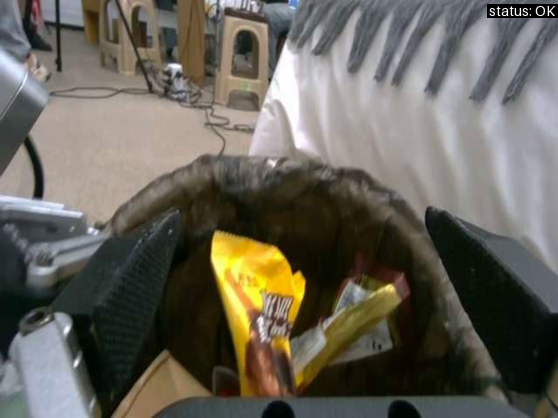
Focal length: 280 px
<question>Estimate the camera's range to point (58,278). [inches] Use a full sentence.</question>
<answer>From where the picture was taken, point (58,278) is about 4.8 in away.</answer>
